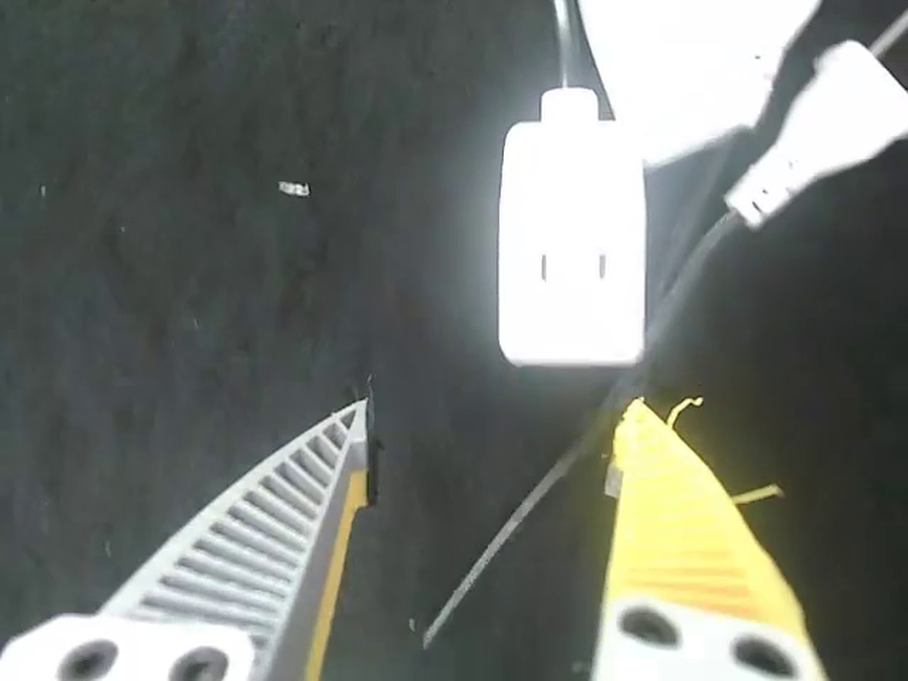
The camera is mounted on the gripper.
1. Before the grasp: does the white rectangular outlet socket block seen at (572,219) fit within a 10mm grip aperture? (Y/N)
N.
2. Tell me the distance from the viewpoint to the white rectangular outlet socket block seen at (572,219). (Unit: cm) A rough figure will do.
It's about 14cm away.
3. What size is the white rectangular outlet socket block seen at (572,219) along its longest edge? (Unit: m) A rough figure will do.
My estimate is 0.06m.
